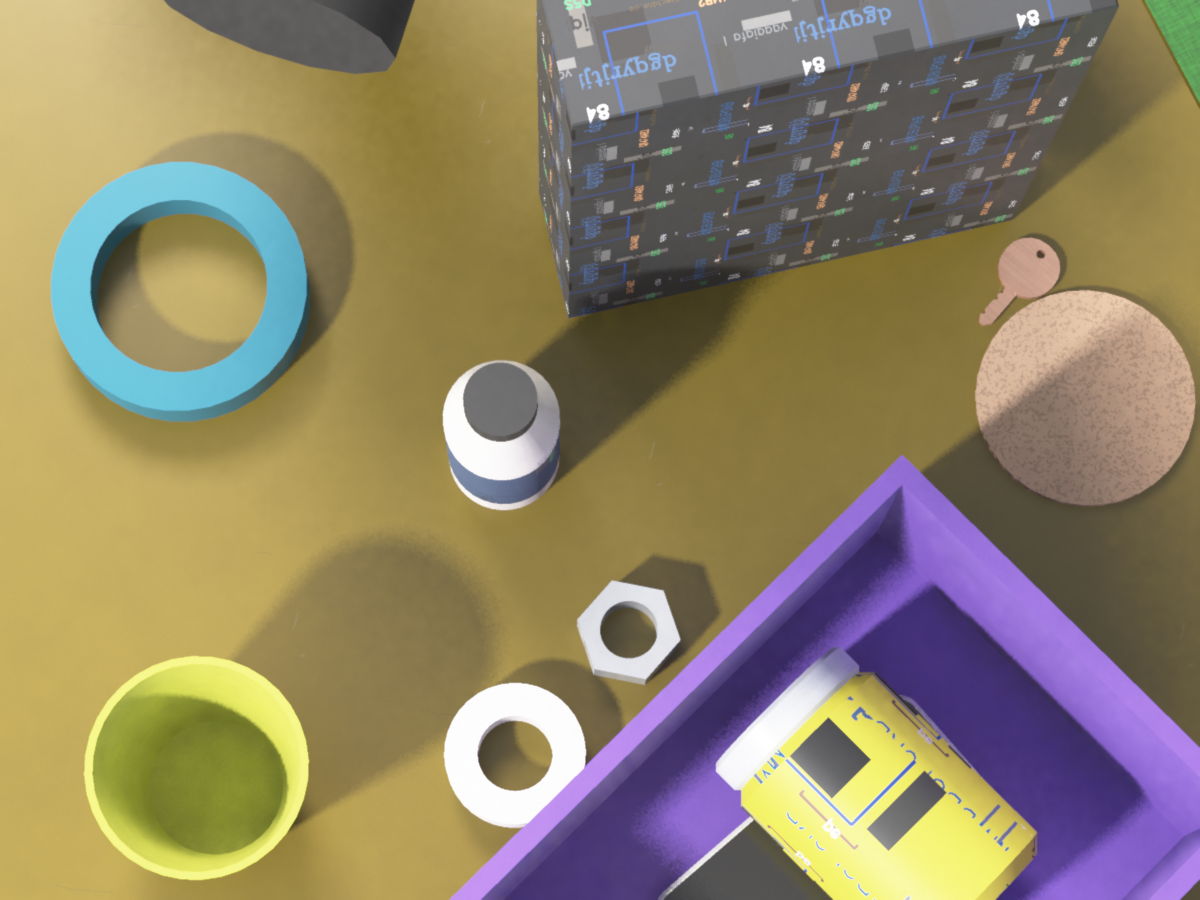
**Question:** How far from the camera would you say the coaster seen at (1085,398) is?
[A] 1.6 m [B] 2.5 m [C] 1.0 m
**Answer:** [A]

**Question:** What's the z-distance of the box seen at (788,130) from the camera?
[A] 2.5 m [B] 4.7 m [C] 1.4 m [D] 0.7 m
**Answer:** [C]

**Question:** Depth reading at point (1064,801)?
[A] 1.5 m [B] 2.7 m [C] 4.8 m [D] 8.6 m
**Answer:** [A]

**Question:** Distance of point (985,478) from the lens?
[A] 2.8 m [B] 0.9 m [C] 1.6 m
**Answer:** [C]

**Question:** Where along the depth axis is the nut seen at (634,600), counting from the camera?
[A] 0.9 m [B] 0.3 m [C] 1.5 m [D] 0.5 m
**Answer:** [C]

